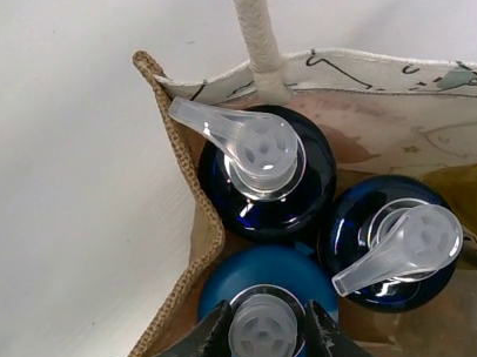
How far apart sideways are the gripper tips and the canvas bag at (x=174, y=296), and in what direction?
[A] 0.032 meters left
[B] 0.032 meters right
A
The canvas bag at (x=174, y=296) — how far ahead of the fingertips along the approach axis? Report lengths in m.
0.009 meters
